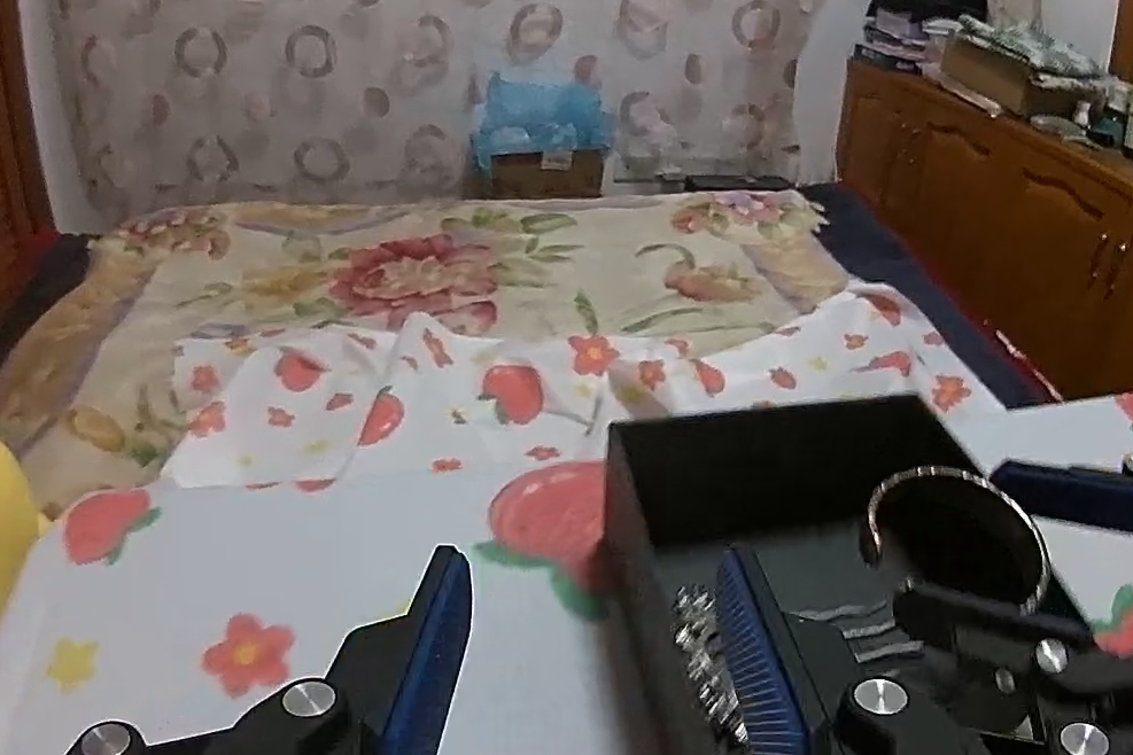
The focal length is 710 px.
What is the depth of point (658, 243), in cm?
119.0
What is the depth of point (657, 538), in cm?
26.3
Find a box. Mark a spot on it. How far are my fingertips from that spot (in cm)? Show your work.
Where the fingertips would meet: pixel (594, 571), depth ≈ 13.1 cm
Box: pixel (561, 173), depth ≈ 176.6 cm
Ahead = object depth - fingertip depth = 176.6 - 13.1 = 163.5 cm
Right of the fingertips ≈ -8.8 cm
Down from the fingertips ≈ -58.5 cm
Distance = sqrt(ahead^2 + right^2 + down^2) = sqrt(163.5^2 + (-8.8)^2 + (-58.5)^2) = 173.9 cm
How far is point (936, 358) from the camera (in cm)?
89.0
